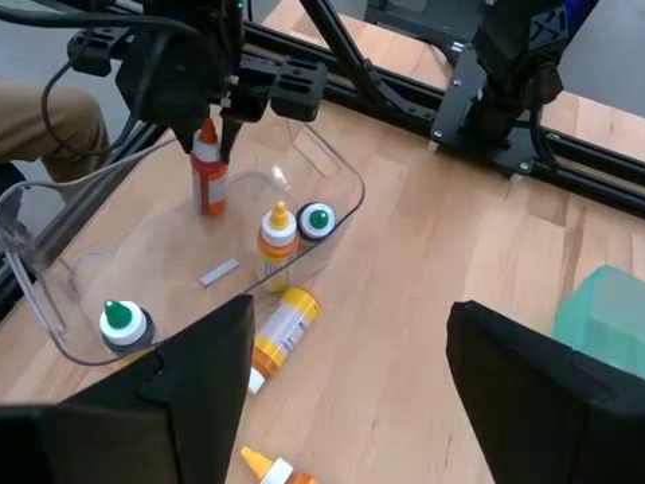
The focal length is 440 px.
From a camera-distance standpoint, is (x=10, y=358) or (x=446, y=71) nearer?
(x=10, y=358)

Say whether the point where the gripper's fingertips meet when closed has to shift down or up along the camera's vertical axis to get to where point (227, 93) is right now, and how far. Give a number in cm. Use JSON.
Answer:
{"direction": "up", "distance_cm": 12.7}

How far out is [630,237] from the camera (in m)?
0.511

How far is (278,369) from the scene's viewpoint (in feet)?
1.198

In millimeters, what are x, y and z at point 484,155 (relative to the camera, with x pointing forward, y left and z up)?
(518, -191, 102)

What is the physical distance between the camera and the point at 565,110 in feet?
2.018

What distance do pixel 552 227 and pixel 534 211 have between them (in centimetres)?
2.7

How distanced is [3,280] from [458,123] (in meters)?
0.513

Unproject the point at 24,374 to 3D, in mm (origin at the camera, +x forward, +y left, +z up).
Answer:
(356, 249, -111)

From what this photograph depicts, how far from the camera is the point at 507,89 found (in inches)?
17.92

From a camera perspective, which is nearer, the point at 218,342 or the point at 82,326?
the point at 218,342

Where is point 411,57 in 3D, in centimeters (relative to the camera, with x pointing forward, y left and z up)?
(63.7, -13.0, 27.0)

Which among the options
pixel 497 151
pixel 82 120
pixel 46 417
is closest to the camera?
pixel 46 417

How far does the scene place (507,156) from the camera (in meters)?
0.520

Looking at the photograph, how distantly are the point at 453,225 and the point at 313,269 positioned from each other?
17.3cm

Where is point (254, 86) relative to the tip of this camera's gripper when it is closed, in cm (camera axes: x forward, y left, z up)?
(20.8, 5.7, 13.1)

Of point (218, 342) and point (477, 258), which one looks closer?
point (218, 342)

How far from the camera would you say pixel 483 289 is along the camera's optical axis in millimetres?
451

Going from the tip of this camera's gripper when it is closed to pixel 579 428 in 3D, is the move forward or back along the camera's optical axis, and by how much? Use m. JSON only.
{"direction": "back", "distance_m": 0.048}

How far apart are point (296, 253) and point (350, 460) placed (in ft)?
0.570

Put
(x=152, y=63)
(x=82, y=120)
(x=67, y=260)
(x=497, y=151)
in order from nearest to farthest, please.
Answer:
1. (x=152, y=63)
2. (x=67, y=260)
3. (x=497, y=151)
4. (x=82, y=120)

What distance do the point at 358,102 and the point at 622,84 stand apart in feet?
7.312

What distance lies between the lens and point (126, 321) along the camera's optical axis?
0.286m

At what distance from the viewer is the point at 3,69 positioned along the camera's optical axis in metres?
1.680

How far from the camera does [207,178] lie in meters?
0.391

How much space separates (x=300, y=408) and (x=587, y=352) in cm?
28.2

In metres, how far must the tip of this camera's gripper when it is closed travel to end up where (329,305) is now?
0.315
